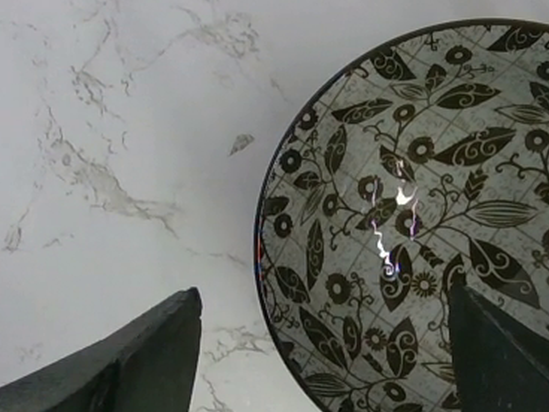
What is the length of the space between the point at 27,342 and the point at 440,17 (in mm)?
221

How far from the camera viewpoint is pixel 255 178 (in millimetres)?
239

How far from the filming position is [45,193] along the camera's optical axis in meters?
0.26

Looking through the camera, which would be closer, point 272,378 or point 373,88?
point 373,88

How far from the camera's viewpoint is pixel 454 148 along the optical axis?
18.6cm

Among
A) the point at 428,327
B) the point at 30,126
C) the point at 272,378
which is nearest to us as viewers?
the point at 428,327

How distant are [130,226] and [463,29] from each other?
0.16 m

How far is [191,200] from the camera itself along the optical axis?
9.66 inches

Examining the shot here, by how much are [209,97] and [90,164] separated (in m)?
0.06

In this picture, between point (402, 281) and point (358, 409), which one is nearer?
point (358, 409)

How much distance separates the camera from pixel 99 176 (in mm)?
256

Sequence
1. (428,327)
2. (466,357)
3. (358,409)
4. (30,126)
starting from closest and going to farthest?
(466,357) → (358,409) → (428,327) → (30,126)

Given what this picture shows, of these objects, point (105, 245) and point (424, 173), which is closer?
point (424, 173)

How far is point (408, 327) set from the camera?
18.7cm

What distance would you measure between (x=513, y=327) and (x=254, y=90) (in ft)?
0.52

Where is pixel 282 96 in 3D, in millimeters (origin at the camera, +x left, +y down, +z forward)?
(-4, -44, 236)

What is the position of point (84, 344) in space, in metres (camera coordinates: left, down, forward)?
(0.081, 0.059, 0.257)

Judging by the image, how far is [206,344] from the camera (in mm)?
244

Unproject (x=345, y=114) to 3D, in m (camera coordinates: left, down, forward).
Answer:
(-0.020, -0.026, 0.164)

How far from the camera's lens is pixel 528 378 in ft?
0.28

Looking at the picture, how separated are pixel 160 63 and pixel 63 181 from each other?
0.07 metres

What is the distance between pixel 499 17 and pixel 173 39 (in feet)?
0.42

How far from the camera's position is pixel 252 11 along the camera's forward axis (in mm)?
240
